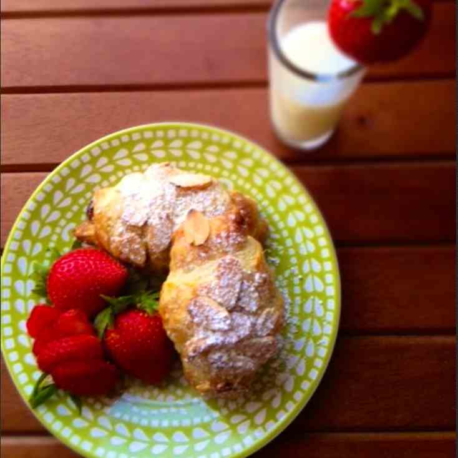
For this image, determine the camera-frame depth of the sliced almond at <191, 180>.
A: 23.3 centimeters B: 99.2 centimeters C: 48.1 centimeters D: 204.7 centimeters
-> C
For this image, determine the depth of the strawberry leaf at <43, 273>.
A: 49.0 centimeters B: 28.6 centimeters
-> A
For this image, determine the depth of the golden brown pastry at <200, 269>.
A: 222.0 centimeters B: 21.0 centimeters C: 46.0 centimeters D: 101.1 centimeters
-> C
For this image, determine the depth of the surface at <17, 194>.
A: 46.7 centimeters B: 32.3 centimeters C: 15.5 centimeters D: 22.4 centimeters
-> A
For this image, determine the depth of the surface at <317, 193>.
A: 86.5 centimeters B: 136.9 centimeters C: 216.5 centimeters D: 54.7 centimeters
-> D
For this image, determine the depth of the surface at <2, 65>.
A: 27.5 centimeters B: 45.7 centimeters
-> B
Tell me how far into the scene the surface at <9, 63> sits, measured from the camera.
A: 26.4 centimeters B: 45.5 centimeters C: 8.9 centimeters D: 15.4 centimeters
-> B
